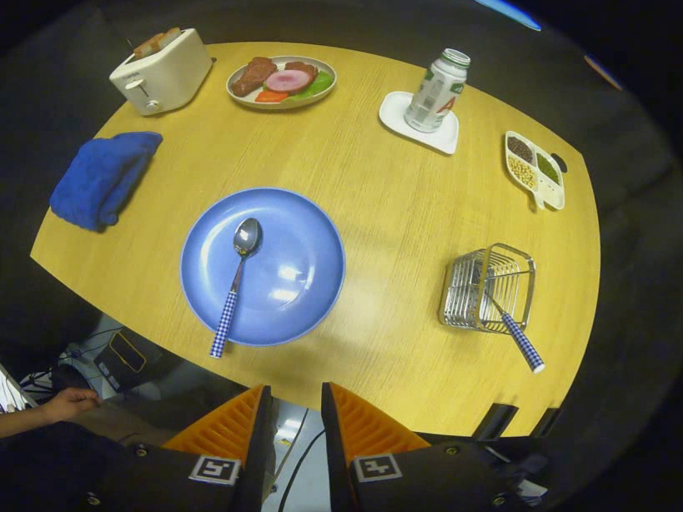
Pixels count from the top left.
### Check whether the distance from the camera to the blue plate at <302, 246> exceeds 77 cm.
no

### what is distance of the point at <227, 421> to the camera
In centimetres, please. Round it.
9

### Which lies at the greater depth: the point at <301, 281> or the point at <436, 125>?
point at <436, 125>

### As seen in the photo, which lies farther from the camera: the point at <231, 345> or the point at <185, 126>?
point at <185, 126>

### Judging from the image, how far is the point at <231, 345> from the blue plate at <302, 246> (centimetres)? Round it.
18

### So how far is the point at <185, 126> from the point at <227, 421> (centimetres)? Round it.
53

